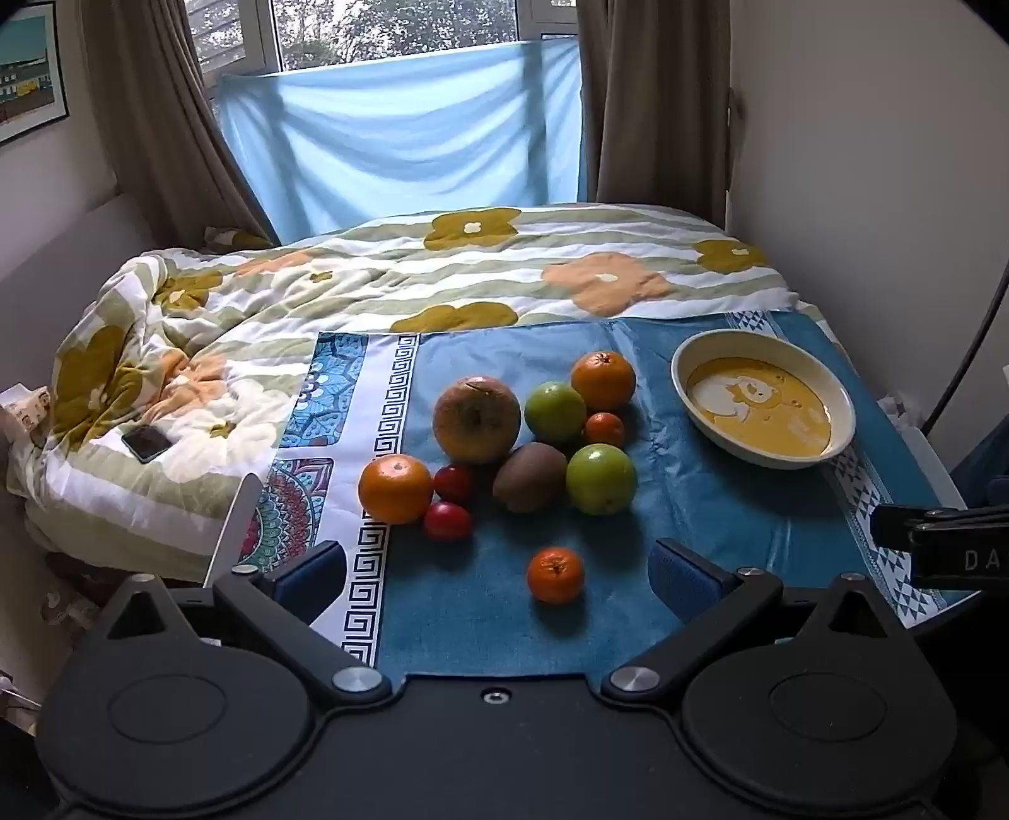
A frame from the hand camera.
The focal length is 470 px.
How wide must the gripper open to fit around the green apple at (600, 471)?
Answer: Roughly 5.3 cm.
Let's figure out how wide the kiwi is.
Answer: Roughly 6.0 cm.
Which is more close to camera, the kiwi or the bowl?
Answer: The kiwi.
Farther one, the blue cloth at (338, 146) or the green apple at (600, 471)?
Answer: The blue cloth.
